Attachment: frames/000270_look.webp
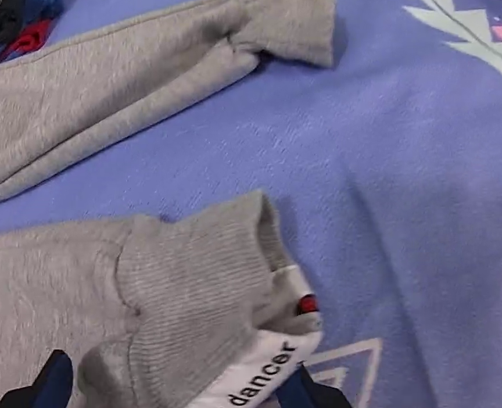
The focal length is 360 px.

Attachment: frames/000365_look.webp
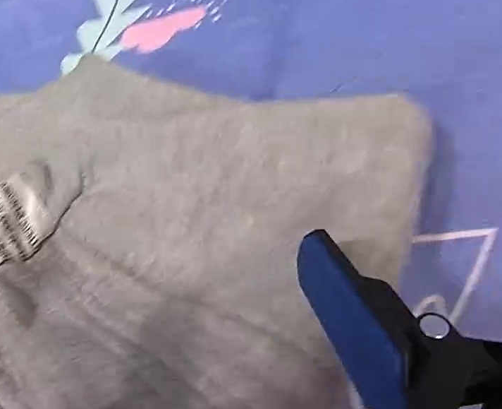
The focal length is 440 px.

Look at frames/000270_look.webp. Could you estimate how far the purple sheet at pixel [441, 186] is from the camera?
0.16 meters
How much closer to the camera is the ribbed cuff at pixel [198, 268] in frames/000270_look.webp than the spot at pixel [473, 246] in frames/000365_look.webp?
0.06 meters
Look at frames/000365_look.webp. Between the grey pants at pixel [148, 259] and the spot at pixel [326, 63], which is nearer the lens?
The grey pants at pixel [148, 259]
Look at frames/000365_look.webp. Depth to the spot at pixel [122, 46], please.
0.38 meters
